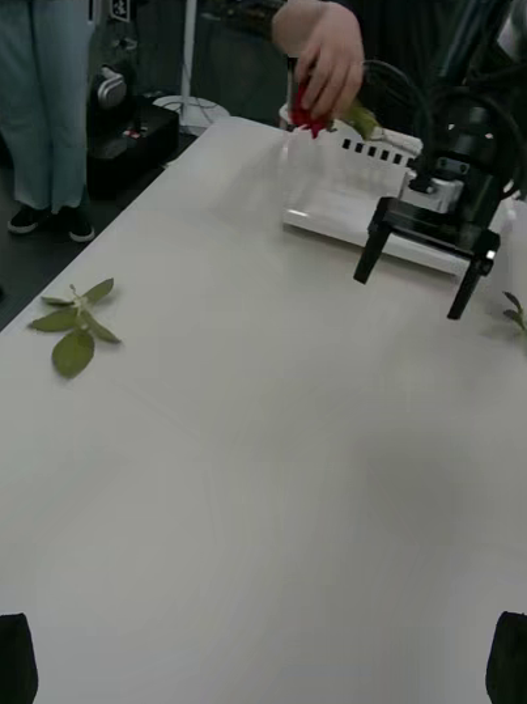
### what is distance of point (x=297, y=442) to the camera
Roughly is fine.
approximately 0.54 meters

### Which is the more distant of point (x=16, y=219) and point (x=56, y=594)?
point (x=16, y=219)

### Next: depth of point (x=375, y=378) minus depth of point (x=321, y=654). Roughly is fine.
approximately 0.24 meters

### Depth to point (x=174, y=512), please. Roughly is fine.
approximately 0.46 meters

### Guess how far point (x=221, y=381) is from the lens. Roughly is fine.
approximately 0.58 meters

